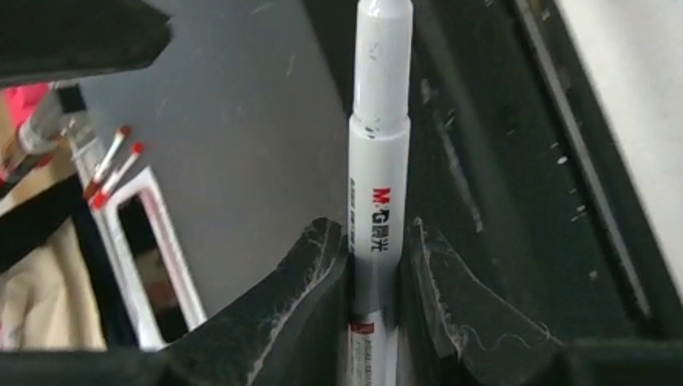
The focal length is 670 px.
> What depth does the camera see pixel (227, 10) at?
Approximately 48.6 centimeters
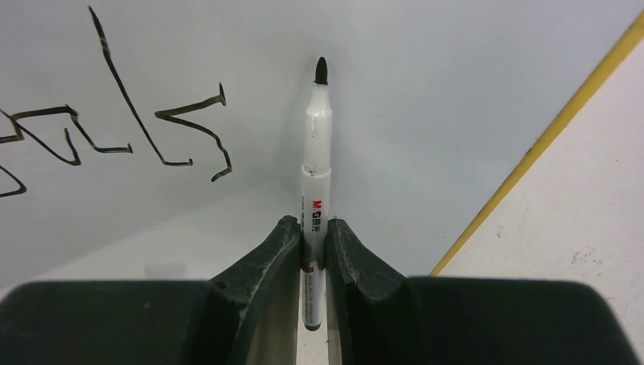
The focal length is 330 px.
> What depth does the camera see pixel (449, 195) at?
Approximately 18.0 centimeters
